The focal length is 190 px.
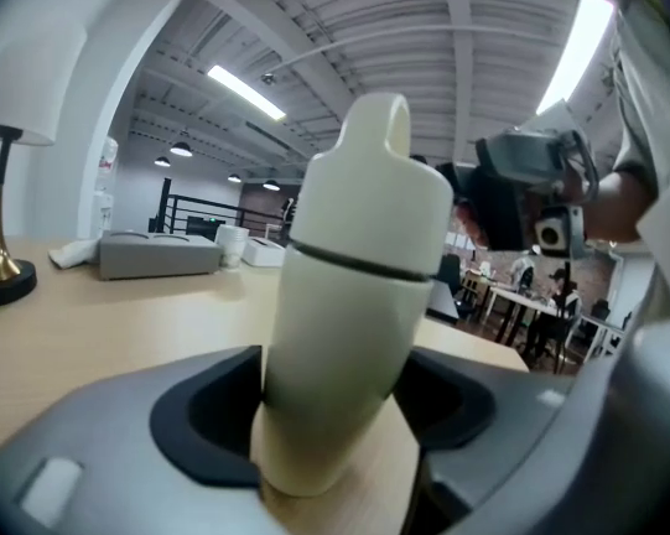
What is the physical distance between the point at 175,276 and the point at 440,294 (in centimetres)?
92.6

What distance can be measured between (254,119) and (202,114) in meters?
1.15

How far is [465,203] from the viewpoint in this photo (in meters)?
0.14

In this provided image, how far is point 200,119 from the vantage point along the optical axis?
272.6 centimetres

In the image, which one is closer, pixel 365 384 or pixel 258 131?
pixel 365 384

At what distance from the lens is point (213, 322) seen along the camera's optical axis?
0.22m

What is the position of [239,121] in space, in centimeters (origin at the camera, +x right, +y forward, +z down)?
(-187.8, 281.6, -287.9)

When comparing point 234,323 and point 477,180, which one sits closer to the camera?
point 477,180

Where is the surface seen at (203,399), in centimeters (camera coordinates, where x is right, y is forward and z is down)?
(-3.6, 3.9, 3.7)

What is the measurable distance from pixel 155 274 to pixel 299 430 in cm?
37.9

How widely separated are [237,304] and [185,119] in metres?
4.81

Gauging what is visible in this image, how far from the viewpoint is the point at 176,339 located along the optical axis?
164 millimetres

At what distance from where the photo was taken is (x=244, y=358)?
63mm

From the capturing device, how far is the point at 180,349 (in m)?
0.15

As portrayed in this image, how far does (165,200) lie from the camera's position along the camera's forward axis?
2574mm

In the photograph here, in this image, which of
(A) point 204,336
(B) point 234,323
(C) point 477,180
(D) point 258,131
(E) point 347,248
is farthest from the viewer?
(D) point 258,131

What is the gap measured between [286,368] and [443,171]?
16.4 cm

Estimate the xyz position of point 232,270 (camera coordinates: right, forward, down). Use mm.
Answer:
(-263, 438, 10)

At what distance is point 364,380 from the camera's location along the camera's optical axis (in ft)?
0.19

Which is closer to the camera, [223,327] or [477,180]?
[477,180]

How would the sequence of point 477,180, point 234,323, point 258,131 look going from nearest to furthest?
point 477,180, point 234,323, point 258,131

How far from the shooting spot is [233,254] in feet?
1.37

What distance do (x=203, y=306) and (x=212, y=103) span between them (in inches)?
154.60
